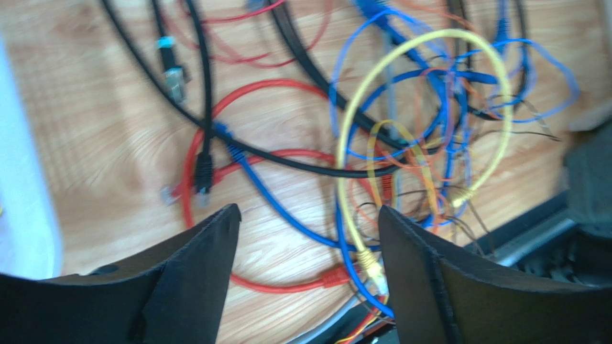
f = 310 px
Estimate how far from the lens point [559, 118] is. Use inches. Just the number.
15.7

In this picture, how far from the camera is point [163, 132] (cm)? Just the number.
22.1

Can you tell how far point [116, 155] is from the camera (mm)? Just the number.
210

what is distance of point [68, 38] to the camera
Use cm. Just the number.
19.9

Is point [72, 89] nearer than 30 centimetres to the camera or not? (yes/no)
yes

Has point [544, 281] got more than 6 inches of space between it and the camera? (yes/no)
no

